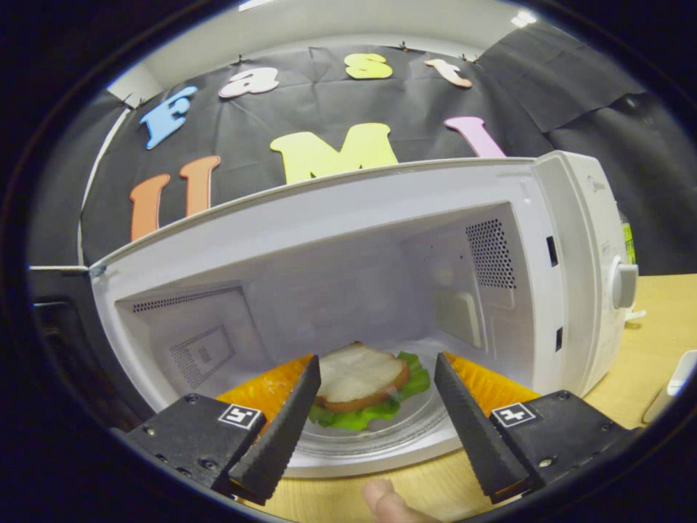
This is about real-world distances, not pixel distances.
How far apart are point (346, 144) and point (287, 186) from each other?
0.571 metres

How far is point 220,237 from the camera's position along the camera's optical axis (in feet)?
0.343

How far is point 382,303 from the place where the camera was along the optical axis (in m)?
0.373

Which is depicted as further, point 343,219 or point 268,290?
point 268,290

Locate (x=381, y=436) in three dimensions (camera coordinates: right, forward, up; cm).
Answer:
(2.4, 14.7, -17.3)

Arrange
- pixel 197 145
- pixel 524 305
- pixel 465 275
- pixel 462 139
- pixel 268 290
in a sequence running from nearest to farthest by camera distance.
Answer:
pixel 524 305 → pixel 465 275 → pixel 268 290 → pixel 197 145 → pixel 462 139

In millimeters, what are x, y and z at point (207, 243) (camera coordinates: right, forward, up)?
(-73, 104, 11)

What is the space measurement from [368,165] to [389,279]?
37.6 centimetres

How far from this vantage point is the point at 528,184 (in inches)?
4.68

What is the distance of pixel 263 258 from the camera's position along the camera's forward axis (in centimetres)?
11.3

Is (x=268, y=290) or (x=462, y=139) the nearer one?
(x=268, y=290)

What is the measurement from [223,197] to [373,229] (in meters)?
0.521

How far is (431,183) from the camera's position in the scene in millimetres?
112

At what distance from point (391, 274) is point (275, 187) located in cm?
38.0

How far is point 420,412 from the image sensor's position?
165 millimetres

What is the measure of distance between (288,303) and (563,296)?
35.5cm

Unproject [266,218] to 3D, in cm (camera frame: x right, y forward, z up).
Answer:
(-4.0, 10.6, 2.4)

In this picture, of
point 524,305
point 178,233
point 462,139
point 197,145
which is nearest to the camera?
point 178,233

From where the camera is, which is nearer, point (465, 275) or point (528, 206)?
point (528, 206)

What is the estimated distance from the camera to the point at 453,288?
234 mm

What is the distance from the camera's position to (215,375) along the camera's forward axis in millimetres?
201

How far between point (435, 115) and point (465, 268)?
72.2 centimetres

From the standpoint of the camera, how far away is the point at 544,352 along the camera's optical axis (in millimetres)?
123
